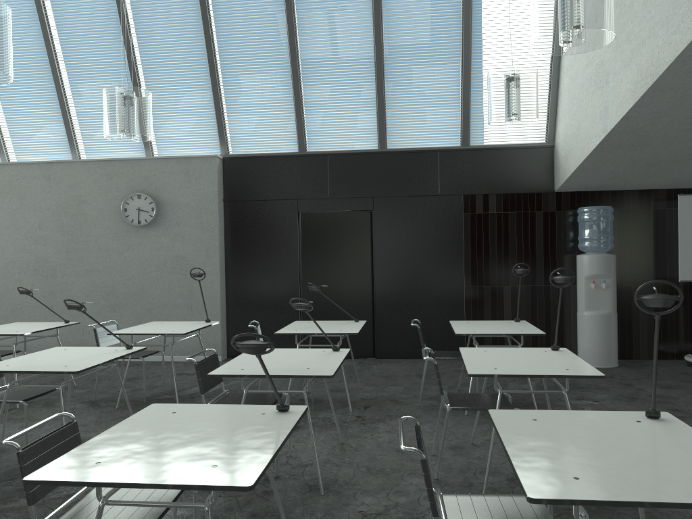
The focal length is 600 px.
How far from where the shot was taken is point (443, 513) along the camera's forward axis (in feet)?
6.68

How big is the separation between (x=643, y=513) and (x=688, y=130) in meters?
3.82

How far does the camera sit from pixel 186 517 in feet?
9.91

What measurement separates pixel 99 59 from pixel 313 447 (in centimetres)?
601

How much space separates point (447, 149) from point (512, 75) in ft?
9.68

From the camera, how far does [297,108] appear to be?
723 cm

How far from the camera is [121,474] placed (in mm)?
1810

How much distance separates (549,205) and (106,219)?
5.41 metres

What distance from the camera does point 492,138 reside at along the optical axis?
7161 mm

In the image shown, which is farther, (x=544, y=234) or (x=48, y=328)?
(x=544, y=234)

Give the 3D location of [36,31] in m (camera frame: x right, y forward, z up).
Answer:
(-3.76, 7.26, 2.76)

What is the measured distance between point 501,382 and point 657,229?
2760 millimetres

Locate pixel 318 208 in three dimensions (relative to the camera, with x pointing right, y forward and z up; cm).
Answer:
(-34, 740, 63)

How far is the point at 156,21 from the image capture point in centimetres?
710

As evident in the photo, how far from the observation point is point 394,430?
4400 millimetres

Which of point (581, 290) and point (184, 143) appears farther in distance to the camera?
point (184, 143)

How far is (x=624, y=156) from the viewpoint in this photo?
573 centimetres

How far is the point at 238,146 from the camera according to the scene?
751 cm

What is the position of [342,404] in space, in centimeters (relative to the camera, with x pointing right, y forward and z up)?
(-3, 518, -125)

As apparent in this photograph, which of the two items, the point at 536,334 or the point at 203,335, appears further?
the point at 203,335

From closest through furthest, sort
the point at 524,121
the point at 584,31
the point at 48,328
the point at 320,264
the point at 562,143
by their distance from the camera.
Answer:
the point at 584,31 < the point at 524,121 < the point at 48,328 < the point at 562,143 < the point at 320,264

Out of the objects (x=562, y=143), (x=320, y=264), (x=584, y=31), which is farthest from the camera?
(x=320, y=264)

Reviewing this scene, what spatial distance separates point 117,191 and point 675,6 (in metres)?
6.20
